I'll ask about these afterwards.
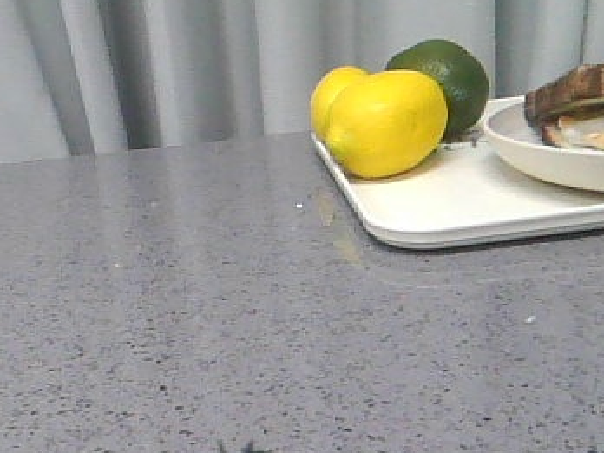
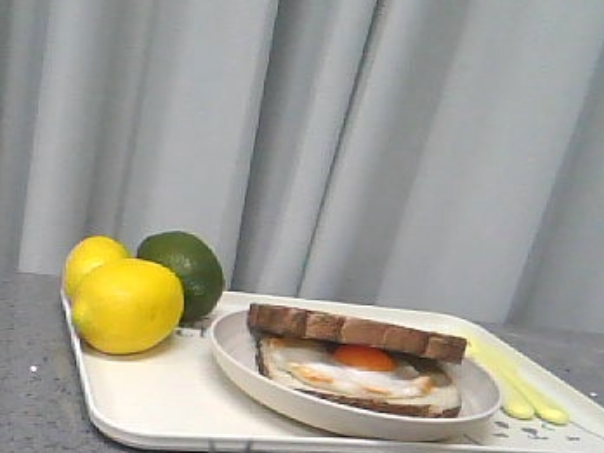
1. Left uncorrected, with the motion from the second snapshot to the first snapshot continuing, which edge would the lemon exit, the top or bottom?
top
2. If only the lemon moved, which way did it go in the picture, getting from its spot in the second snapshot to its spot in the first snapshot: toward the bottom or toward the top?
toward the top
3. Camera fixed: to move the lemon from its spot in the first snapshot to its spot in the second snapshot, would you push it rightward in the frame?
no
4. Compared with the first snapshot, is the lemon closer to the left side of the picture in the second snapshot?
yes
